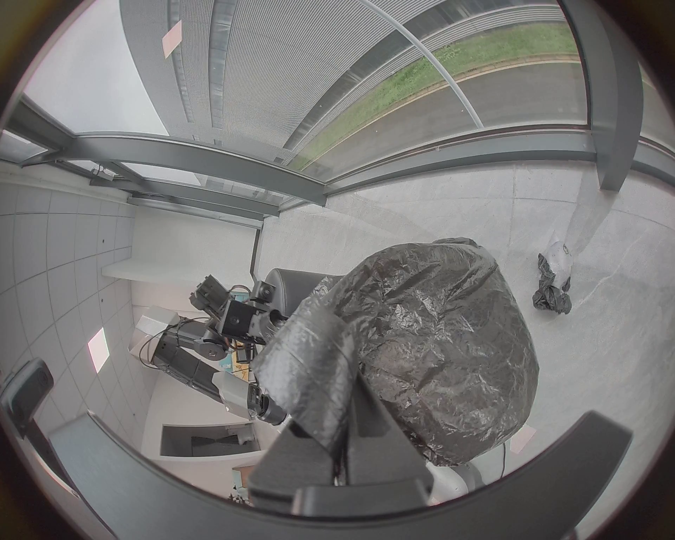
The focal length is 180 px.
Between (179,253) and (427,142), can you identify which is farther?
(179,253)

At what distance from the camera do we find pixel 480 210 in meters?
0.450

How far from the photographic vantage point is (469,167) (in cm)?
47.1

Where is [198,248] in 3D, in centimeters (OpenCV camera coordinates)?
(-270.3, -44.2, 299.3)

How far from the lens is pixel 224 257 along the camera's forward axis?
10.843 ft

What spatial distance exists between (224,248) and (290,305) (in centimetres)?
356.5

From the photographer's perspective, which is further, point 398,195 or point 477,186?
point 398,195

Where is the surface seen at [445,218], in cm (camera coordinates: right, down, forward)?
(36.6, -17.6, 55.0)

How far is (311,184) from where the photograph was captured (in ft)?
3.934

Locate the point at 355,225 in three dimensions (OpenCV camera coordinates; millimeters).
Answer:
(98, -246, 975)

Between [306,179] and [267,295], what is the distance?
3.687 feet

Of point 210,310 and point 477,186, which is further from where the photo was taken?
point 477,186

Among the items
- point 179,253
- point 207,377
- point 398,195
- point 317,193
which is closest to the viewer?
point 207,377

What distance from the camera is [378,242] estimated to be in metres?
0.819

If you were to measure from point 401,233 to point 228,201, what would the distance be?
95.45 inches

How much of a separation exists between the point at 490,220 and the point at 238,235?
12.933ft

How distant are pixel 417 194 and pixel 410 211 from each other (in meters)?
0.072

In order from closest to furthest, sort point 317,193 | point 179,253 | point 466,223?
point 466,223, point 317,193, point 179,253

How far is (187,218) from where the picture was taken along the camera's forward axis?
2.800 m

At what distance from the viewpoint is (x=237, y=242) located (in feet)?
11.251

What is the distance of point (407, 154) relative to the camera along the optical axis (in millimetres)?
644

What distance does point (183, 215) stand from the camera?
2748 millimetres

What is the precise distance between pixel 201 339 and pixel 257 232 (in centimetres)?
378.1
